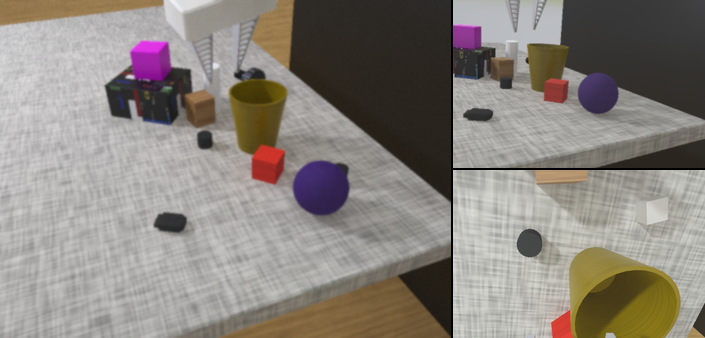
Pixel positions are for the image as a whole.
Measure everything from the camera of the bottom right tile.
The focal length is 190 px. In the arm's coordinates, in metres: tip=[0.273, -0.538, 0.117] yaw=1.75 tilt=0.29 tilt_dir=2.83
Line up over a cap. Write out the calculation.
Cap: at (529, 243)
Going straight down, the gripper lands at: (553, 261)
Error right in the image ≈ -0.022 m
Error up in the image ≈ 0.027 m
Image right, in the arm's axes = (cos(yaw), sin(yaw)) = (cos(1.75), sin(1.75)) = (-0.178, 0.984)
Image up, in the arm's axes = (-sin(yaw), cos(yaw)) = (-0.984, -0.178)
Move = error right × image right + error up × image up = -0.022 × (-0.178, 0.984) + 0.027 × (-0.984, -0.178) = (-0.023, -0.026) m
New position = tip + move = (0.273, -0.538) + (-0.023, -0.026) = (0.250, -0.564) m
Distance to move = √((-0.023)² + (-0.026)²) = 0.035 m
Lined up before the move (within 0.02 m)? 0.035 ≥ 0.02, so no
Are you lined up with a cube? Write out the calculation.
Cube: at (652, 210)
Going straight down, the gripper lands at: (553, 261)
Error right in the image ≈ 0.096 m
Error up in the image ≈ 0.053 m
Image right, in the arm's axes = (cos(yaw), sin(yaw)) = (cos(1.75), sin(1.75)) = (-0.178, 0.984)
Image up, in the arm's axes = (-sin(yaw), cos(yaw)) = (-0.984, -0.178)
Move = error right × image right + error up × image up = 0.096 × (-0.178, 0.984) + 0.053 × (-0.984, -0.178) = (-0.069, 0.085) m
New position = tip + move = (0.273, -0.538) + (-0.069, 0.085) = (0.204, -0.453) m
Distance to move = √((-0.069)² + 0.085²) = 0.109 m
Lined up (within 0.02 m)? 0.109 ≥ 0.02, so no
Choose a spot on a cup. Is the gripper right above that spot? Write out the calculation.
Cup: at (619, 303)
Going straight down, the gripper lands at: (553, 261)
Error right in the image ≈ 0.066 m
Error up in the image ≈ -0.039 m
Image right, in the arm's axes = (cos(yaw), sin(yaw)) = (cos(1.75), sin(1.75)) = (-0.178, 0.984)
Image up, in the arm's axes = (-sin(yaw), cos(yaw)) = (-0.984, -0.178)
Move = error right × image right + error up × image up = 0.066 × (-0.178, 0.984) + (-0.039) × (-0.984, -0.178) = (0.027, 0.072) m
New position = tip + move = (0.273, -0.538) + (0.027, 0.072) = (0.300, -0.466) m
Distance to move = √(0.027² + 0.072²) = 0.077 m
Lined up (within 0.02 m)? 0.077 ≥ 0.02, so no
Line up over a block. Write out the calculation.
Block: at (564, 335)
Going straight down, the gripper lands at: (553, 261)
Error right in the image ≈ 0.006 m
Error up in the image ≈ -0.075 m
Image right, in the arm's axes = (cos(yaw), sin(yaw)) = (cos(1.75), sin(1.75)) = (-0.178, 0.984)
Image up, in the arm's axes = (-sin(yaw), cos(yaw)) = (-0.984, -0.178)
Move = error right × image right + error up × image up = 0.006 × (-0.178, 0.984) + (-0.075) × (-0.984, -0.178) = (0.073, 0.019) m
New position = tip + move = (0.273, -0.538) + (0.073, 0.019) = (0.346, -0.519) m
Distance to move = √(0.073² + 0.019²) = 0.075 m
Lined up before the move (within 0.02 m)? 0.075 ≥ 0.02, so no
